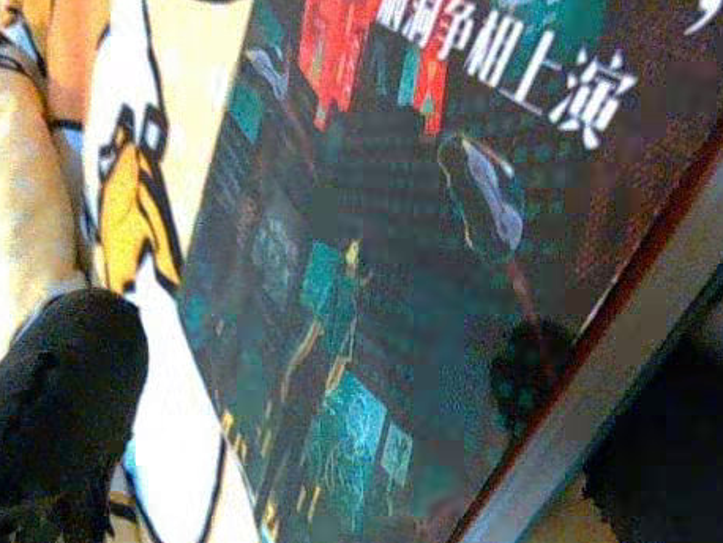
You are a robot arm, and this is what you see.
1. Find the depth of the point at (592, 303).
Around 72 mm.
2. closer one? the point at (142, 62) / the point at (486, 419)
The point at (486, 419).
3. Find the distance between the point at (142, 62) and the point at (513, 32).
Around 200 mm.
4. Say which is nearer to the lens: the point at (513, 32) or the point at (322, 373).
The point at (513, 32).
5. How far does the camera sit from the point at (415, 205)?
Around 100 mm.
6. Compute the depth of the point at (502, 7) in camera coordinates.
Around 83 mm.
